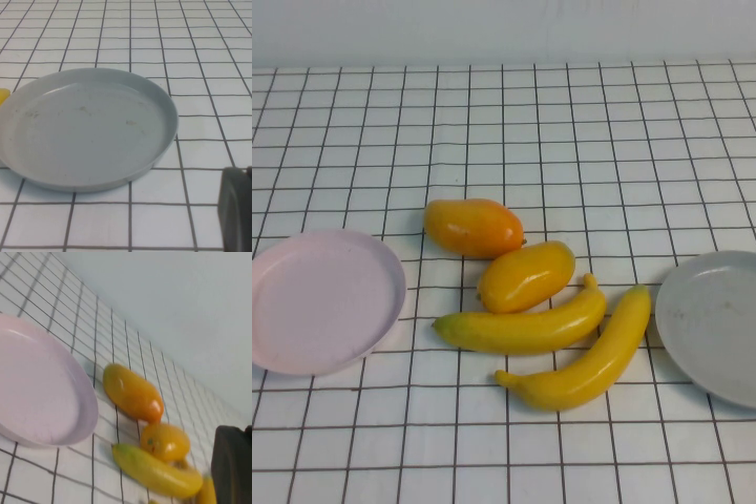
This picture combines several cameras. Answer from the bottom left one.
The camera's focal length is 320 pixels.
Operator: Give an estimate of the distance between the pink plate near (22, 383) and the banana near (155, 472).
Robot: about 19.3 cm
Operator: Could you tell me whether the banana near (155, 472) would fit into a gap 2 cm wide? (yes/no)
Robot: no
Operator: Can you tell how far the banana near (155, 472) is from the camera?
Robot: about 39.2 cm
